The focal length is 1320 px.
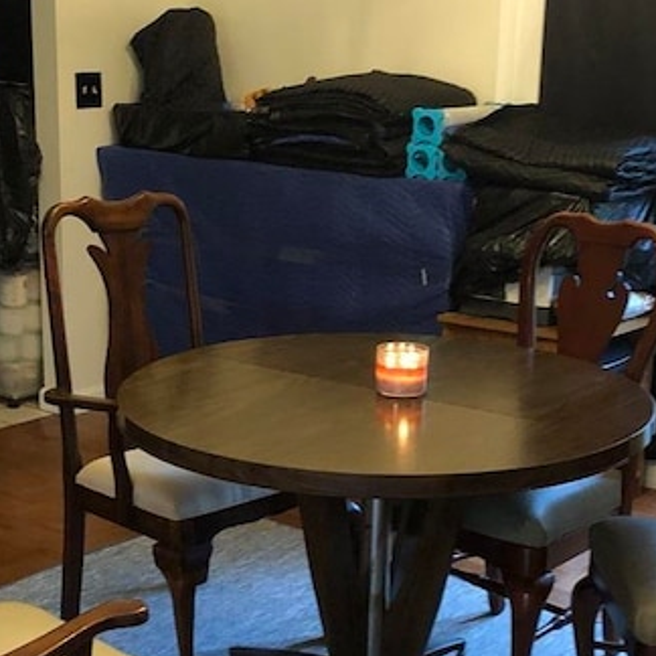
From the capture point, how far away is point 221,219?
4418 mm

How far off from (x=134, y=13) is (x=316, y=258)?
130cm

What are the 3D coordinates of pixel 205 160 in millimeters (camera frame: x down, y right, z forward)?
(-554, -409, 4449)

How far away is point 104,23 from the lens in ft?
15.5

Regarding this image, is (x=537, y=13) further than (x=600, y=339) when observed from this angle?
Yes

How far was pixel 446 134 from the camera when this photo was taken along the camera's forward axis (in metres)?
3.84

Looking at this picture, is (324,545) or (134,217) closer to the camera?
(324,545)

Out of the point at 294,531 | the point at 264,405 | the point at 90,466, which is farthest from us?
the point at 294,531

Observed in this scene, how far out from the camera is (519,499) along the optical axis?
2553 mm

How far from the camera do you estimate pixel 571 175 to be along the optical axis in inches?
143

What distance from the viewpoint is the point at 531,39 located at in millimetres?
4123

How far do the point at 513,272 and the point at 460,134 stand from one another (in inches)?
16.9

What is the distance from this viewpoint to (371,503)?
2.51 m

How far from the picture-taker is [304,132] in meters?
4.13

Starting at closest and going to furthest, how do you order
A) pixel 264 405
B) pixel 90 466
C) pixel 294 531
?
pixel 264 405
pixel 90 466
pixel 294 531

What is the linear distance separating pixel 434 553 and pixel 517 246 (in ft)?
4.61

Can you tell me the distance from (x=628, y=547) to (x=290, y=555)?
1.35 m

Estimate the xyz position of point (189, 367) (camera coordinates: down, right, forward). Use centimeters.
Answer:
(8, -28, 264)

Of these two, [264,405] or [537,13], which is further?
[537,13]

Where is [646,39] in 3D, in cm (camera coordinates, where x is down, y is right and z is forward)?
(-82, 91, 387)

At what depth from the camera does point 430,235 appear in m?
3.84

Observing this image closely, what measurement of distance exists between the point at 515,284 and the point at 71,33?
188cm

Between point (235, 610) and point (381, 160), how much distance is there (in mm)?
1483
